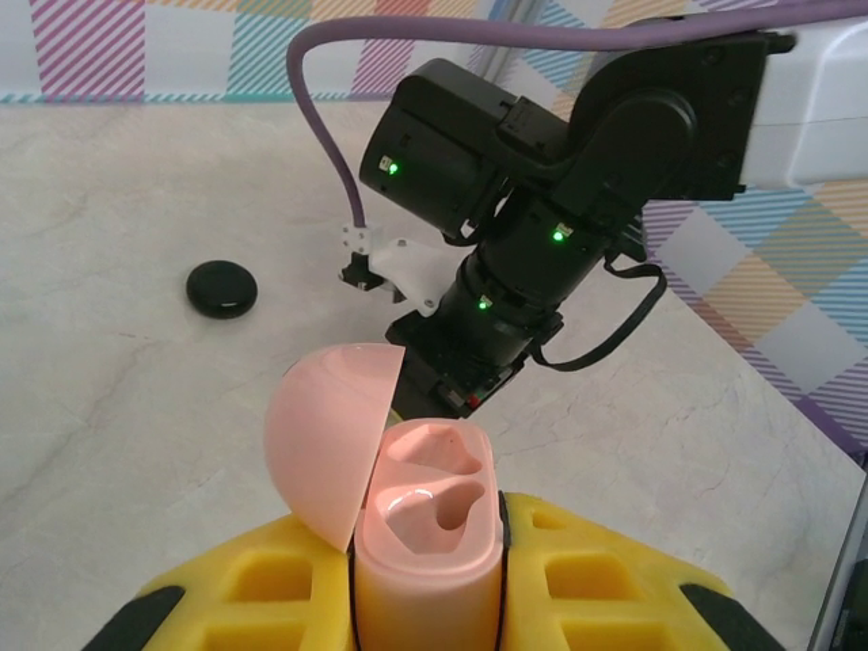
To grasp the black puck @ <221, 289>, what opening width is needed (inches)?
It measures about 1.9 in.
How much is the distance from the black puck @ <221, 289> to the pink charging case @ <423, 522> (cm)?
That's roughly 34.0 cm.
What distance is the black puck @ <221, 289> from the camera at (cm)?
It's about 37.9 cm away.
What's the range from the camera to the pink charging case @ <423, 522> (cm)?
Depth: 7.7 cm.
